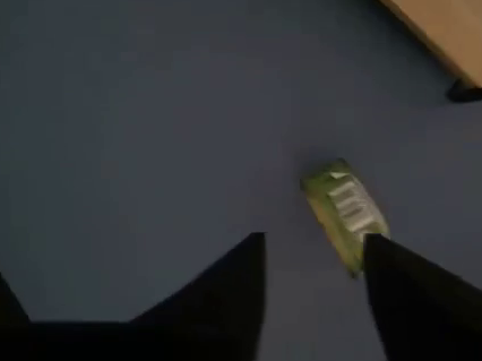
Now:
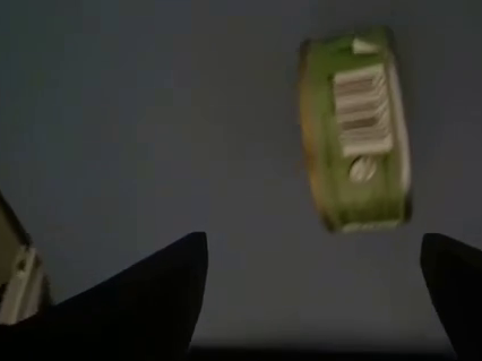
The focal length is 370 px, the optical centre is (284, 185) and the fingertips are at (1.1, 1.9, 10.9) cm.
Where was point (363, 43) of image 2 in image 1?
[337, 173]
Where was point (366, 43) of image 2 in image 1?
[338, 172]
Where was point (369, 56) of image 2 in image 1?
[343, 177]
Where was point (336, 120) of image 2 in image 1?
[339, 215]
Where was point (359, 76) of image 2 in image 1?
[342, 190]
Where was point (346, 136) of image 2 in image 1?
[348, 220]
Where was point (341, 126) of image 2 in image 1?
[343, 217]
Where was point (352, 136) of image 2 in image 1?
[351, 220]
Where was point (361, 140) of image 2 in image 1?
[357, 220]
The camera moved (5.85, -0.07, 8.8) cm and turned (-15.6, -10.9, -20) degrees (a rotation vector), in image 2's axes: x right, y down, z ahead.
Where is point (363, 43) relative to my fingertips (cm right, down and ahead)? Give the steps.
Same point in image 1: (337, 173)
Lens distortion: small
With the camera's turn undone = (337, 173) rotated by (15.6, 10.9, 20) degrees = (434, 102)
Parallax in x = 434 − 363 = 71 px
Pixels from centre = 434 − 284 = 150 px
Depth = (focal length × move right − pixels from centre × move ahead) / parallax = (370 × 5.85 − 150 × 8.8) / 71 = (2164.5 − 1320) / 71 = 844.5 / 71 = 11.9 cm
Right of the camera = (x − centre x) × depth / focal length = (363 − 284) × 11.9 / 370 = 2.5 cm
Down from the camera = (y − centre y) × depth / focal length = (43 − 185) × 11.9 / 370 = -4.6 cm
From the fingertips = (right, down, depth) − fingertips = (2.5, -4.6, 11.9) − (1.1, 1.9, 10.9) = (1.4, -6.5, 1.0) cm
Between the fingers? no
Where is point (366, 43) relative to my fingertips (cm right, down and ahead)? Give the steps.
Same point in image 1: (338, 172)
Lens distortion: small
With the camera's turn undone = (338, 172) rotated by (15.6, 10.9, 20) degrees = (436, 101)
Parallax in x = 436 − 366 = 70 px
Pixels from centre = 436 − 284 = 152 px
Depth = (focal length × move right − pixels from centre × move ahead) / parallax = (370 × 5.85 − 152 × 8.8) / 70 = (2164.5 − 1337.6) / 70 = 826.9 / 70 = 11.8 cm
Right of the camera = (x − centre x) × depth / focal length = (366 − 284) × 11.8 / 370 = 2.6 cm
Down from the camera = (y − centre y) × depth / focal length = (43 − 185) × 11.8 / 370 = -4.5 cm
From the fingertips = (right, down, depth) − fingertips = (2.6, -4.5, 11.8) − (1.1, 1.9, 10.9) = (1.5, -6.4, 0.9) cm
Between the fingers? no
